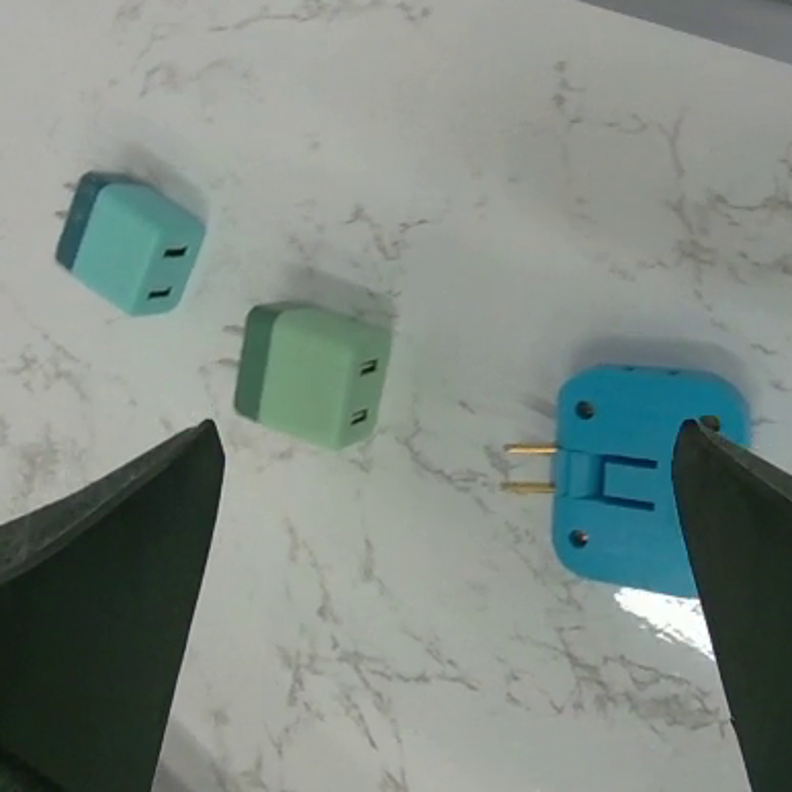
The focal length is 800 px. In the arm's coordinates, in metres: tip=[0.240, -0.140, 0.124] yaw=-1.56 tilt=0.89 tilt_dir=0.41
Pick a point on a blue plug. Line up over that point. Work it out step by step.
Blue plug: at (653, 471)
Where the gripper would land: (590, 384)
Gap right in the image: about 0.019 m
Gap up in the image: about -0.025 m
Image right, in the arm's axes = (cos(yaw), sin(yaw)) = (cos(-1.56), sin(-1.56)) = (0.011, -1.000)
Image up, in the arm's axes = (-sin(yaw), cos(yaw)) = (1.000, 0.011)
Move = gap right * image right + gap up * image up = 0.019 * (0.011, -1.000) + (-0.025) * (1.000, 0.011) = (-0.025, -0.019) m
Goal = tip + move = (0.240, -0.140) + (-0.025, -0.019) = (0.215, -0.159) m
Length of the move = sqrt((-0.025)^2 + (-0.019)^2) = 0.031 m
Lined up before moving (within 0.02 m)? 0.031 >= 0.02, so no
